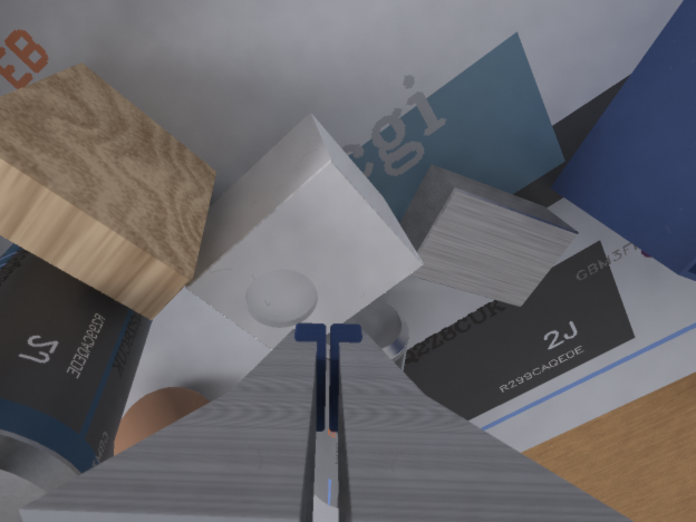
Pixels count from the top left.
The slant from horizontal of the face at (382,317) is 90 degrees.
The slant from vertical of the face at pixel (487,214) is 90 degrees.
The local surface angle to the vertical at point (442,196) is 1 degree.
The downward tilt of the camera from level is 56 degrees.
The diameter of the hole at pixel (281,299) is 1 inch.
